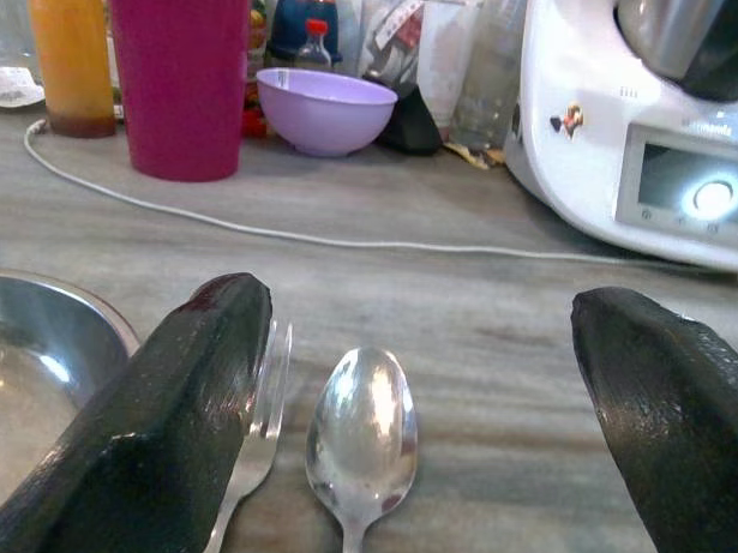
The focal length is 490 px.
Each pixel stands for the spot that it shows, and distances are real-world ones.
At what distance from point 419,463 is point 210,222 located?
0.221m

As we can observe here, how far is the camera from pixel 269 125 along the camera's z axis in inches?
20.13

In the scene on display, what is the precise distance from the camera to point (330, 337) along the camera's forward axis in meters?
0.246

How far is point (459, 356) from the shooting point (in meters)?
0.248

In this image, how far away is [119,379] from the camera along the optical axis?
0.065 metres

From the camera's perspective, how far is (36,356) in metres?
0.180

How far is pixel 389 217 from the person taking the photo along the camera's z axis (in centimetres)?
38.9

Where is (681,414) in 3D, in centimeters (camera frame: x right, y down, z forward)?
(4.3, 1.9, 6.7)

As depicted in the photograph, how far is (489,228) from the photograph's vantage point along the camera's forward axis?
406 mm

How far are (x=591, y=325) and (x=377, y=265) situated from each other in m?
0.226

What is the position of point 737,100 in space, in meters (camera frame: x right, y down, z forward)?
(0.301, -0.144, 0.395)

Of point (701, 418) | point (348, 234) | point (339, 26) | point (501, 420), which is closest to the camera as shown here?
point (701, 418)

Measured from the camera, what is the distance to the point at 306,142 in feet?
1.551

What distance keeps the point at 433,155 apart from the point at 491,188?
10.1 cm

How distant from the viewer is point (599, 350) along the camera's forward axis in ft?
0.305

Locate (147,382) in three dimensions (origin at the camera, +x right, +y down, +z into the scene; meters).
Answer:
(-0.029, 0.014, 0.064)

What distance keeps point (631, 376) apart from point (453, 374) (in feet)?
0.518

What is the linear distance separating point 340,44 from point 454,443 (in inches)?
20.67

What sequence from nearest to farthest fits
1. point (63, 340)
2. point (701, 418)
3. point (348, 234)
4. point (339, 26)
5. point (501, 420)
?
point (701, 418), point (63, 340), point (501, 420), point (348, 234), point (339, 26)

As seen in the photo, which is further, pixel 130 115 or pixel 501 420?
pixel 130 115

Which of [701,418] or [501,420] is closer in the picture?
[701,418]

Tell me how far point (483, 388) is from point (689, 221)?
260mm
